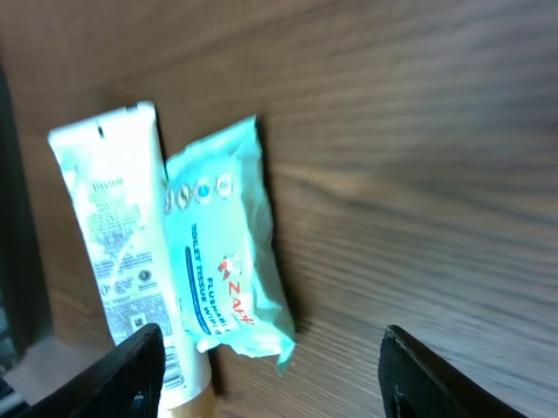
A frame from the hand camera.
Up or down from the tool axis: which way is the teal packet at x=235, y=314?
down
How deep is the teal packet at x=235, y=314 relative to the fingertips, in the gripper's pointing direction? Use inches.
3.0 in
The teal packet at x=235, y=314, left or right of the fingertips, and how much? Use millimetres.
left: 17 mm
